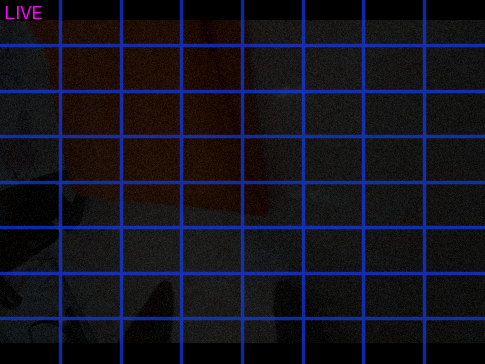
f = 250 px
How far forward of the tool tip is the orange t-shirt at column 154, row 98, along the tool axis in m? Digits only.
0.044
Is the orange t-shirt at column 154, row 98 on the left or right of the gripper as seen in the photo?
left
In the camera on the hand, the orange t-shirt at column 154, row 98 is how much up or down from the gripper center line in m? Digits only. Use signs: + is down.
-0.062
